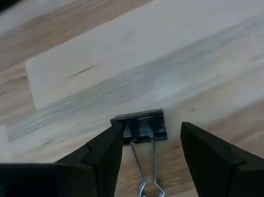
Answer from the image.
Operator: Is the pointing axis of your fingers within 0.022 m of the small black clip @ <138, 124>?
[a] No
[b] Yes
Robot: [b]
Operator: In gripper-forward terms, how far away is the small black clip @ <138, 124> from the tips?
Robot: 0.4 in
